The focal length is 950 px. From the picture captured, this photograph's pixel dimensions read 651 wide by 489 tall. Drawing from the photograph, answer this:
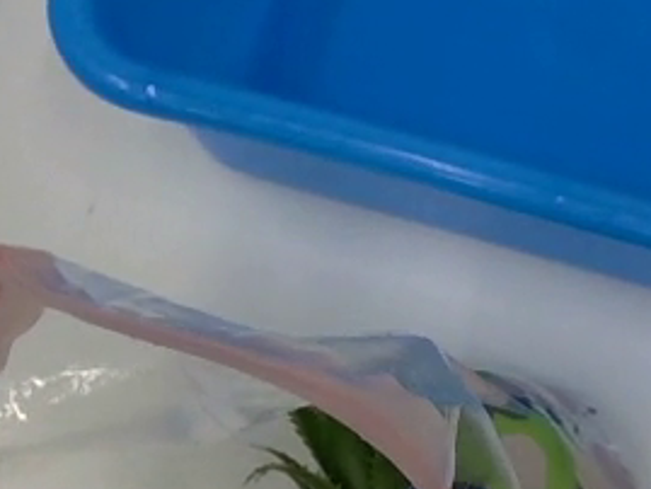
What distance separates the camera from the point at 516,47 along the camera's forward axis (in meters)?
0.493

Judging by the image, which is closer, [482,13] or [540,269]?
[540,269]

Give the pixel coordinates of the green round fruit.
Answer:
(538, 470)

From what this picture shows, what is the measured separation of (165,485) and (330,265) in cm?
12.7

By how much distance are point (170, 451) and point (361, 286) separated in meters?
0.116

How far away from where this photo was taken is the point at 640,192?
46.2 centimetres

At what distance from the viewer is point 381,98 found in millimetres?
487

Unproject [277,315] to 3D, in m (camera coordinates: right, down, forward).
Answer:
(-0.022, 0.034, 0.455)

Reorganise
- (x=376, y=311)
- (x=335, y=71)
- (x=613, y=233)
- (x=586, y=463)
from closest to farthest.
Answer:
(x=613, y=233) → (x=586, y=463) → (x=376, y=311) → (x=335, y=71)

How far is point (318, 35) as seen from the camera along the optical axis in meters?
0.501

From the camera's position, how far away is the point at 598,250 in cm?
41.5

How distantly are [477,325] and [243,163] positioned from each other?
132 mm

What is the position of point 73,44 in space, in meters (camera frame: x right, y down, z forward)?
(-0.087, -0.069, 0.364)

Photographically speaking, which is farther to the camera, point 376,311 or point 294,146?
point 376,311

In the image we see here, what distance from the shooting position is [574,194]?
0.332 meters

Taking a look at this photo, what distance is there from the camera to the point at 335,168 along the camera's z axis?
41.8 centimetres

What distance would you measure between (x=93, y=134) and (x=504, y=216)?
209mm

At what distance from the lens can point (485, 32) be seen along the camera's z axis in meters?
0.497
